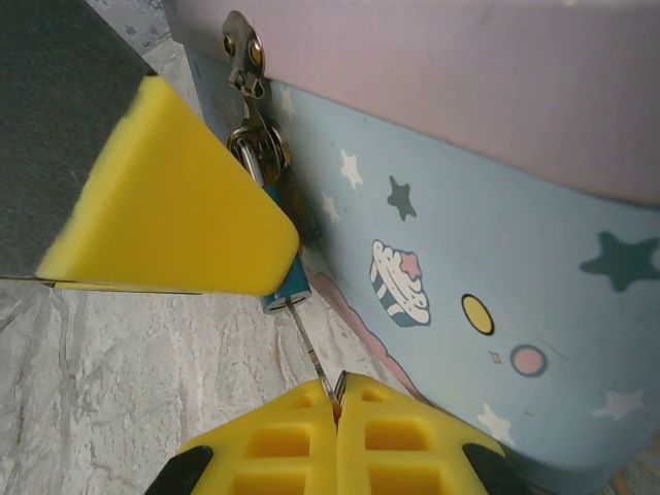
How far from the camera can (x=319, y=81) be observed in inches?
2.59

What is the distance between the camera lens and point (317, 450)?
0.063 metres

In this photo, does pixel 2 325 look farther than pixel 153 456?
Yes

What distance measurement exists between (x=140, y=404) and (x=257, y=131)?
18.3 cm

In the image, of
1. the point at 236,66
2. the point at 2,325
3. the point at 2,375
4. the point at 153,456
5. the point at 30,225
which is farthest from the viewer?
the point at 2,325

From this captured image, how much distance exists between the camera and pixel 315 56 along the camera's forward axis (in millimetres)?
64

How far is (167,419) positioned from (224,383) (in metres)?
0.036

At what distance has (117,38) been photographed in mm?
62

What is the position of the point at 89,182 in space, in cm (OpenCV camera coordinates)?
(-3.6, -1.0, 5.9)

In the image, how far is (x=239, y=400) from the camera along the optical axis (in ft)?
0.608

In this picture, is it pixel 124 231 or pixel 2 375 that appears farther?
pixel 2 375

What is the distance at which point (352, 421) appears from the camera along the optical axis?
0.071 meters

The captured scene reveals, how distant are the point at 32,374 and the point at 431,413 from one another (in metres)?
0.296

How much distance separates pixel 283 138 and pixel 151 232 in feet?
0.117

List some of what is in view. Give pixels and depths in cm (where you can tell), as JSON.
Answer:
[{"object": "blunt yellow wedge", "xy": [176, 206], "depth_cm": 6.5}, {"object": "small teal padlock", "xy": [287, 292], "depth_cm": 8.3}, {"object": "thin metal key", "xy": [308, 345]}, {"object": "smooth pastel tin", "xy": [495, 259]}]

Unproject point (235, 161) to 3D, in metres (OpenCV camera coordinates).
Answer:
(-0.017, -0.015, 0.071)

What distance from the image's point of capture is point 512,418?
63 millimetres

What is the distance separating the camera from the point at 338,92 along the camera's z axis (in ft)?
0.205
